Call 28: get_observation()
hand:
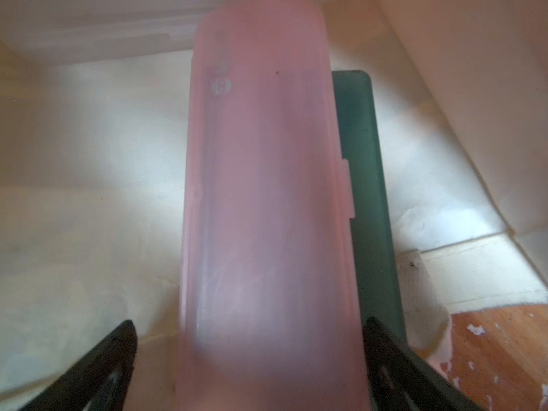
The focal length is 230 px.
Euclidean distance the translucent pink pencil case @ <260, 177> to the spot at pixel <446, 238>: 10.6 cm.
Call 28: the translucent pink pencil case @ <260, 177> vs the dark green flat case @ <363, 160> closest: The translucent pink pencil case.
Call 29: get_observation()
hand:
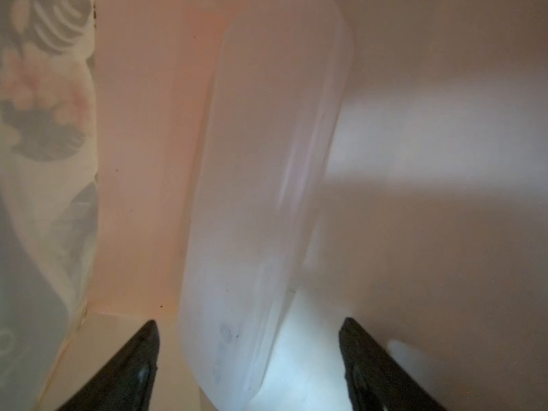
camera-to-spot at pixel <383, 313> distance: 9.2 cm.
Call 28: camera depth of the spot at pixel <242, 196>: 10.2 cm.
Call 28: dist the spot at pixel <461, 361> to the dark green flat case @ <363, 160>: 13.5 cm.
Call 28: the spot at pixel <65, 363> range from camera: 11.4 cm.
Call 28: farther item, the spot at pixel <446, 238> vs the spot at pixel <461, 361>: The spot at pixel <461, 361>.
